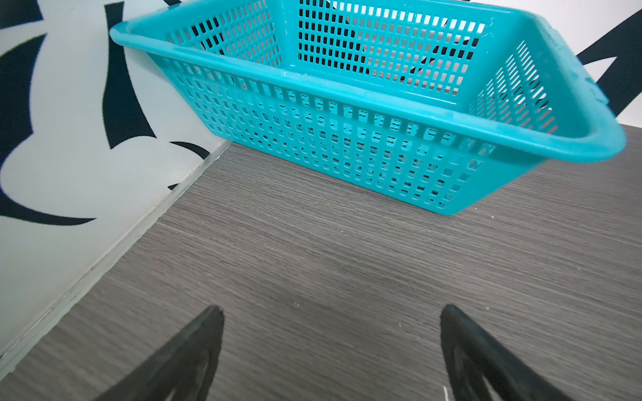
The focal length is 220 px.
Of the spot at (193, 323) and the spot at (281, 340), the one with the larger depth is the spot at (281, 340).
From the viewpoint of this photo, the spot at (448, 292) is 165 mm away.
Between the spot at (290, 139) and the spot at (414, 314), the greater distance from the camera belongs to the spot at (290, 139).
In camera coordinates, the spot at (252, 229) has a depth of 194 mm.
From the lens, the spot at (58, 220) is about 177 mm away.
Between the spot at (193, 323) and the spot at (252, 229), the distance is 115 mm.
